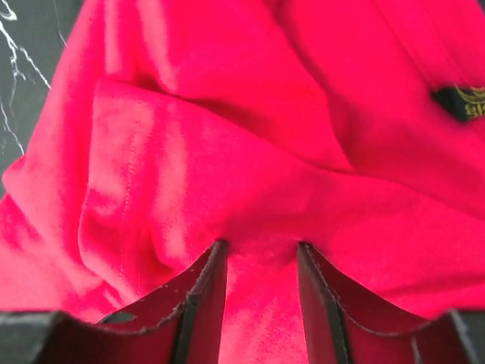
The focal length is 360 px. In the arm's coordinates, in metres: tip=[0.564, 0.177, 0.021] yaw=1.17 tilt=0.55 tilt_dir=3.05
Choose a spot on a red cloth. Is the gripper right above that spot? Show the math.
Red cloth: at (256, 112)
Going straight down, the gripper lands at: (261, 248)
Gap right in the image ≈ -0.001 m
Gap up in the image ≈ 0.055 m
Image right, in the arm's axes = (cos(yaw), sin(yaw)) = (cos(1.17), sin(1.17)) = (0.390, 0.921)
Image up, in the arm's axes = (-sin(yaw), cos(yaw)) = (-0.921, 0.390)
Move = gap right × image right + gap up × image up = -0.001 × (0.390, 0.921) + 0.055 × (-0.921, 0.390) = (-0.051, 0.021) m
New position = tip + move = (0.564, 0.177) + (-0.051, 0.021) = (0.513, 0.198) m
Distance to move = √((-0.051)² + 0.021²) = 0.055 m
Lined up (within 0.02 m)? 0.055 ≥ 0.02, so no
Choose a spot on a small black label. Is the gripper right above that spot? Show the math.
Small black label: at (467, 103)
Going straight down, the gripper lands at: (261, 248)
Gap right in the image ≈ 0.068 m
Gap up in the image ≈ 0.059 m
Image right, in the arm's axes = (cos(yaw), sin(yaw)) = (cos(1.17), sin(1.17)) = (0.390, 0.921)
Image up, in the arm's axes = (-sin(yaw), cos(yaw)) = (-0.921, 0.390)
Move = gap right × image right + gap up × image up = 0.068 × (0.390, 0.921) + 0.059 × (-0.921, 0.390) = (-0.028, 0.086) m
New position = tip + move = (0.564, 0.177) + (-0.028, 0.086) = (0.536, 0.263) m
Distance to move = √((-0.028)² + 0.086²) = 0.090 m
Lined up (within 0.02 m)? 0.090 ≥ 0.02, so no
